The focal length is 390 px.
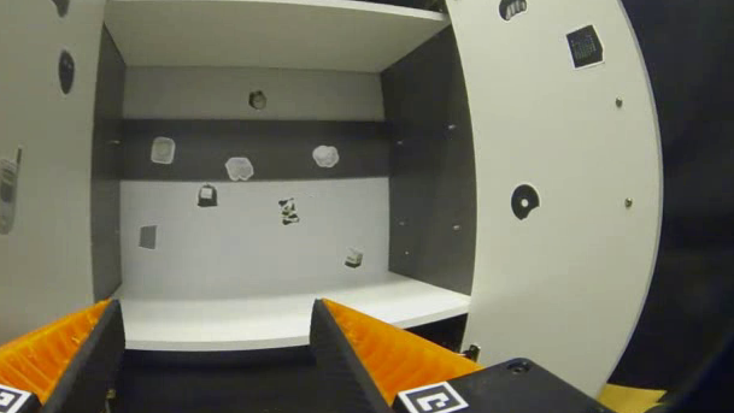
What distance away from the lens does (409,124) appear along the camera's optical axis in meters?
0.639

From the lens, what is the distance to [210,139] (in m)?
0.576

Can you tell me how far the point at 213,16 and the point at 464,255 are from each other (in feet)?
1.605

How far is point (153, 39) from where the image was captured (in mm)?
431

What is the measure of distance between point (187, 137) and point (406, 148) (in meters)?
0.369

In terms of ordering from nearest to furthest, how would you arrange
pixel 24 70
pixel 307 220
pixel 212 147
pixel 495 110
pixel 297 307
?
pixel 24 70
pixel 495 110
pixel 297 307
pixel 212 147
pixel 307 220

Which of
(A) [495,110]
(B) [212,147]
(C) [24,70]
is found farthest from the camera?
(B) [212,147]

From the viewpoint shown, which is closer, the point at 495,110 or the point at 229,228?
the point at 495,110

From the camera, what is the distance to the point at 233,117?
591 millimetres

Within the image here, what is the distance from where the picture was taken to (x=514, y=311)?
1.371ft

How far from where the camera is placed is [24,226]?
160mm

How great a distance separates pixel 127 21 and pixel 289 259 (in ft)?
1.623

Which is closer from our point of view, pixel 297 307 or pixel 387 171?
pixel 297 307

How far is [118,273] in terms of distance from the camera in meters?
0.512

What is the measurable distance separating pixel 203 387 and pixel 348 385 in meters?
0.534

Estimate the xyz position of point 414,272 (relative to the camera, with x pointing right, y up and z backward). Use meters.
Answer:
(0.086, -0.127, -0.652)

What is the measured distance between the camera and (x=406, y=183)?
2.172 feet

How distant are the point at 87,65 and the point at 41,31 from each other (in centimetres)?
11.7

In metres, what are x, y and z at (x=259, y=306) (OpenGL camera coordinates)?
(-0.136, -0.160, -0.505)

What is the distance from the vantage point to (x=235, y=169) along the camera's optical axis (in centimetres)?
59.7

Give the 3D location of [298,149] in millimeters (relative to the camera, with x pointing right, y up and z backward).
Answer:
(-116, 109, -641)

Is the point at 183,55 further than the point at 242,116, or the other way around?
the point at 242,116

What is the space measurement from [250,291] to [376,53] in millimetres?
487
